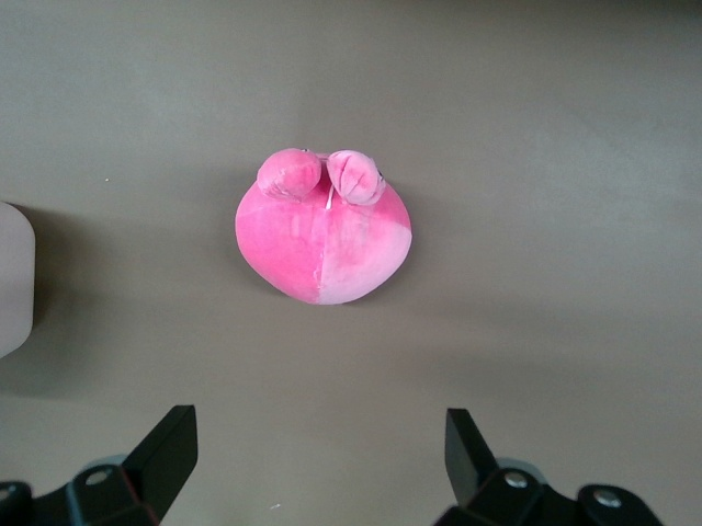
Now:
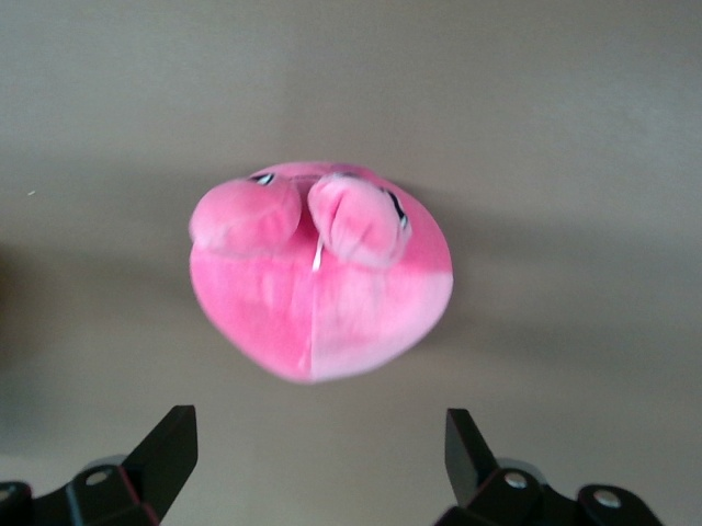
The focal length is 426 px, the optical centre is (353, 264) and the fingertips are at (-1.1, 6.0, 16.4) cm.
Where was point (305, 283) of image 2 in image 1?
[321, 217]
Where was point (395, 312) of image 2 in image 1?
[374, 245]
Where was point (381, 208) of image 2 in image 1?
[369, 165]
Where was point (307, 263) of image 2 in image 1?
[322, 205]
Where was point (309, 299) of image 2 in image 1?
[323, 228]
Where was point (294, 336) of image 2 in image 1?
[312, 254]
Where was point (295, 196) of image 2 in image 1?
[319, 162]
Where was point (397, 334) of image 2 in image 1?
[375, 264]
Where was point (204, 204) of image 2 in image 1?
[271, 160]
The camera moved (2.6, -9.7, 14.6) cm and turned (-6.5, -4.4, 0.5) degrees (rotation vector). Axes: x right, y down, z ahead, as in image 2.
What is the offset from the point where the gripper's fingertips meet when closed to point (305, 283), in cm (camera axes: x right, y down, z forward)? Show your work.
Same point in image 1: (321, 217)
Lens distortion: small
Without the rotation = (321, 217) rotated by (6.5, 4.4, -0.5) degrees = (353, 168)
Parallax in y = 168 − 283 = -115 px
Pixels from centre = 168 − 264 = -96 px
Depth = (focal length × move down − pixels from centre × move ahead) / parallax = (426 × (-9.7) − (-96) × 14.6) / (-115) = (-4132.2 − (-1401.6)) / (-115) = -2730.6 / (-115) = 23.7 cm
Right of the camera = (x − centre x) × depth / focal length = (305 − 353) × 23.7 / 426 = -2.7 cm
Down from the camera = (y − centre y) × depth / focal length = (283 − 264) × 23.7 / 426 = 1.1 cm
Offset = (right, down, depth) − fingertips = (-2.7, 1.1, 23.7) − (-1.1, 6.0, 16.4) = (-1.6, -4.9, 7.3) cm
Between the fingers? no
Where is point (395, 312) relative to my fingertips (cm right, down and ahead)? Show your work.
Same point in image 1: (374, 245)
Lens distortion: small
Without the rotation = (374, 245) rotated by (6.5, 4.4, -0.5) degrees = (407, 195)
Parallax in y = 195 − 312 = -117 px
Pixels from centre = 195 − 264 = -69 px
Depth = (focal length × move down − pixels from centre × move ahead) / parallax = (426 × (-9.7) − (-69) × 14.6) / (-117) = (-4132.2 − (-1007.4)) / (-117) = -3124.8 / (-117) = 26.7 cm
Right of the camera = (x − centre x) × depth / focal length = (395 − 353) × 26.7 / 426 = 2.6 cm
Down from the camera = (y − centre y) × depth / focal length = (312 − 264) × 26.7 / 426 = 3.0 cm
Offset = (right, down, depth) − fingertips = (2.6, 3.0, 26.7) − (-1.1, 6.0, 16.4) = (3.7, -3.0, 10.3) cm
Between the fingers? no
